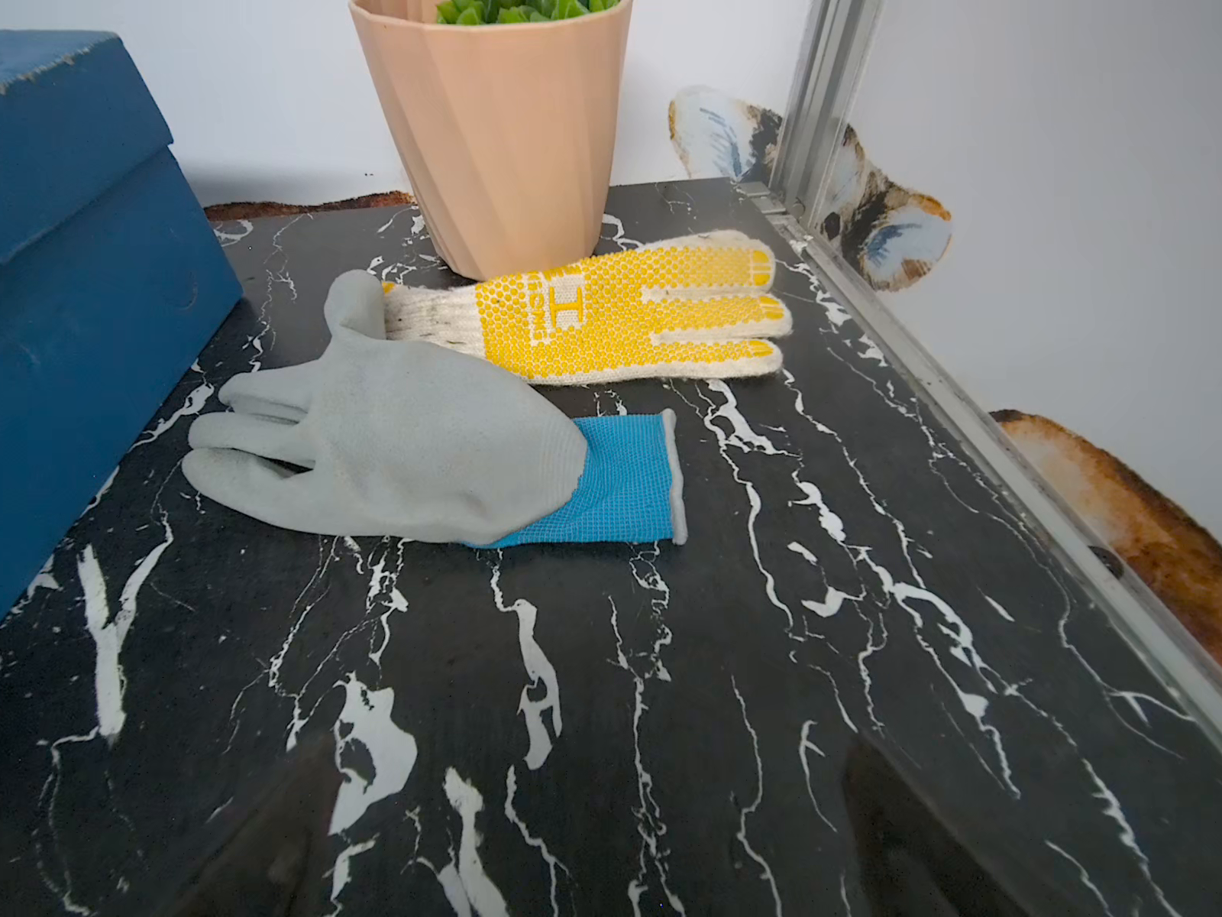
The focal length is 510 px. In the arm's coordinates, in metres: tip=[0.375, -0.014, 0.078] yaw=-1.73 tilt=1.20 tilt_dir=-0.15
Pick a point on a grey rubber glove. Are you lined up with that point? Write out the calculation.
Grey rubber glove: at (438, 453)
Spot straight below the gripper: (597, 829)
Gap right in the image ~ -0.063 m
Gap up in the image ~ 0.111 m
Image right, in the arm's axes = (cos(yaw), sin(yaw)) = (cos(-1.73), sin(-1.73)) = (-0.159, -0.987)
Image up, in the arm's axes = (-sin(yaw), cos(yaw)) = (0.987, -0.159)
Move = gap right * image right + gap up * image up = -0.063 * (-0.159, -0.987) + 0.111 * (0.987, -0.159) = (0.120, 0.045) m
Target = tip + move = (0.375, -0.014) + (0.120, 0.045) = (0.495, 0.031) m
Length of the move = sqrt(0.120**2 + 0.045**2) = 0.128 m
Lined up (within 0.02 m)? 0.128 >= 0.02, so no
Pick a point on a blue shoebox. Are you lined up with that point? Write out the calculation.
Blue shoebox: at (61, 288)
Spot straight below the gripper: (597, 829)
Gap right in the image ~ -0.212 m
Gap up in the image ~ 0.154 m
Image right, in the arm's axes = (cos(yaw), sin(yaw)) = (cos(-1.73), sin(-1.73)) = (-0.159, -0.987)
Image up, in the arm's axes = (-sin(yaw), cos(yaw)) = (0.987, -0.159)
Move = gap right * image right + gap up * image up = -0.212 * (-0.159, -0.987) + 0.154 * (0.987, -0.159) = (0.186, 0.185) m
Target = tip + move = (0.375, -0.014) + (0.186, 0.185) = (0.561, 0.171) m
Length of the move = sqrt(0.186**2 + 0.185**2) = 0.262 m
Lined up (within 0.02 m)? 0.262 >= 0.02, so no
